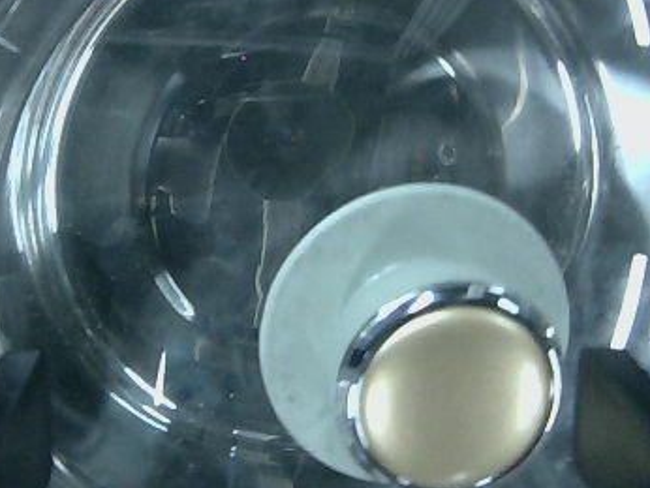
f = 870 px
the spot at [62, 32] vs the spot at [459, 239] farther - The spot at [62, 32]
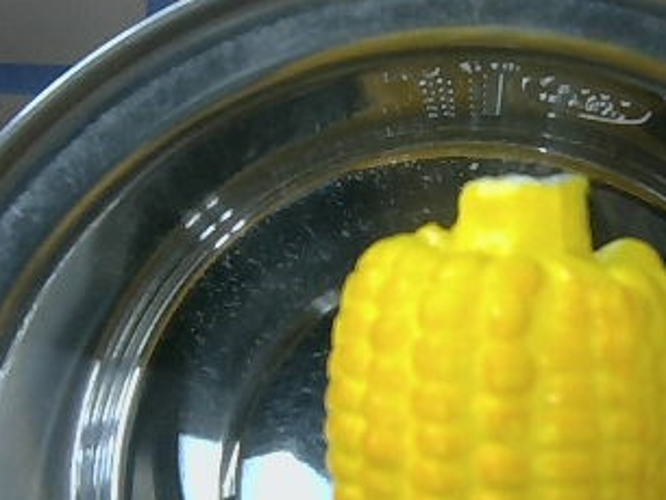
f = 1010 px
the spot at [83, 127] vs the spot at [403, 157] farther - The spot at [403, 157]
